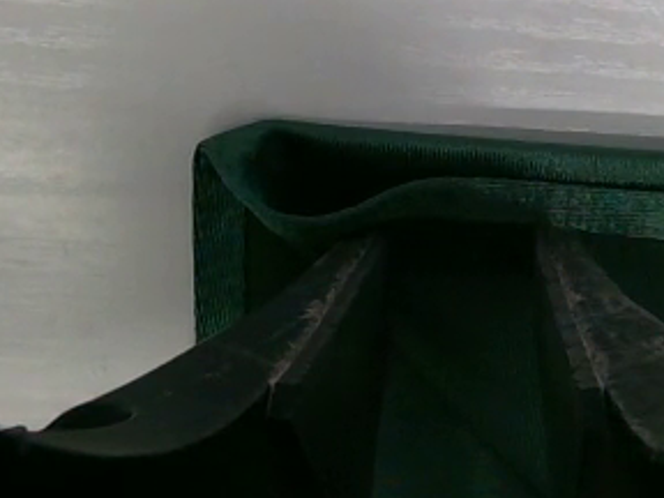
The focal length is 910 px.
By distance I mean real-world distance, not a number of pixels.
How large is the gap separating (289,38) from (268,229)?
0.099 ft

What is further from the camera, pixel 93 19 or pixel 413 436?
pixel 413 436

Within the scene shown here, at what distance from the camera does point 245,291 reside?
0.15 m

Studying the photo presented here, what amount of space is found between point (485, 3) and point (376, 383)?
60 millimetres

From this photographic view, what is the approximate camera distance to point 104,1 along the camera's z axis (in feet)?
0.44

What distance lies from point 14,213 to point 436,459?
0.08m

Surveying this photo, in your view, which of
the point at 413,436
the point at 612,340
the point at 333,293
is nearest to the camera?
the point at 612,340

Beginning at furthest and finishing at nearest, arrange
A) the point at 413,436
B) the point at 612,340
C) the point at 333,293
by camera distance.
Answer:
the point at 413,436 > the point at 333,293 > the point at 612,340

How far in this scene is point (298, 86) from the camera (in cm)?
14.1

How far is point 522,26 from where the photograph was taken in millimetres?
139

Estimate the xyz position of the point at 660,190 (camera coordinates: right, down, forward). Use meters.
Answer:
(0.055, -0.010, 0.146)

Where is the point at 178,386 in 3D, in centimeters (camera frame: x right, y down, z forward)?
(-1.4, 1.2, 8.8)

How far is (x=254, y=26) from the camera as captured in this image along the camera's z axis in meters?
0.14

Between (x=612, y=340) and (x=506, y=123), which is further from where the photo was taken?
(x=506, y=123)

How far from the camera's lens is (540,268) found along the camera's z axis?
0.396 feet

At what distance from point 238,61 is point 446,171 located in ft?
0.12

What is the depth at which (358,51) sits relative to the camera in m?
0.14

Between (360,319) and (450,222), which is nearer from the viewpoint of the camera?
(360,319)

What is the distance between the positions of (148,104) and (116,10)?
15 mm

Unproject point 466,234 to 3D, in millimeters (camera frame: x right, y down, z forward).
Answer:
(23, -2, 151)

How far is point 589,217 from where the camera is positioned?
0.14 meters

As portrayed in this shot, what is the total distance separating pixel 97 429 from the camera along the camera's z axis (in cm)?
7.4
